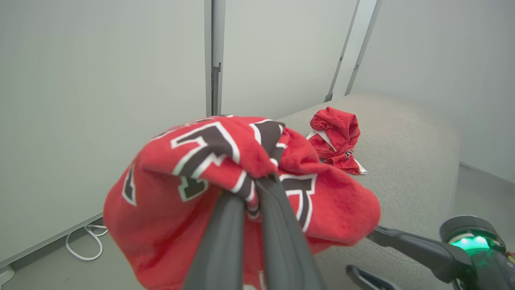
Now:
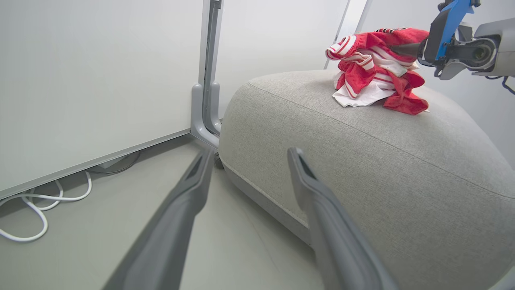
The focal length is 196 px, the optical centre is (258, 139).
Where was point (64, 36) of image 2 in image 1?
[107, 124]
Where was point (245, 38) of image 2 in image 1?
[244, 86]
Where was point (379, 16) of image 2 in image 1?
[381, 38]
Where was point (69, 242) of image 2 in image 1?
[116, 261]
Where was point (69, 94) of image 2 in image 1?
[112, 159]
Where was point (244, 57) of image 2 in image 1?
[246, 100]
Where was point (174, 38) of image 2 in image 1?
[184, 104]
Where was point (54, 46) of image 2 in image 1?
[101, 132]
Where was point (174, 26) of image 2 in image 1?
[183, 96]
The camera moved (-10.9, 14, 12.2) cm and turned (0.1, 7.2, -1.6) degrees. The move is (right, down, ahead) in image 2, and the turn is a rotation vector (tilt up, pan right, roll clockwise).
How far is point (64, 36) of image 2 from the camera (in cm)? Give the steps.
In image 1: (107, 124)
Lens distortion: too large to triangulate
Estimated depth ≈ 34.0 cm
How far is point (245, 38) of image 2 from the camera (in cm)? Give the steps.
In image 1: (244, 86)
Lens distortion: small
With the camera's turn undone = (244, 86) rotated by (-0.1, -7.2, 1.6) degrees = (220, 85)
Parallax in y = 85 − 38 = 47 px
Pixels from centre = 85 − 139 = -54 px
Depth = (focal length × move down − pixels from centre × move ahead) / parallax = (196 × 14 − (-54) × 12.2) / 47 = (2744 − (-658.8)) / 47 = 3402.8 / 47 = 72.4 cm
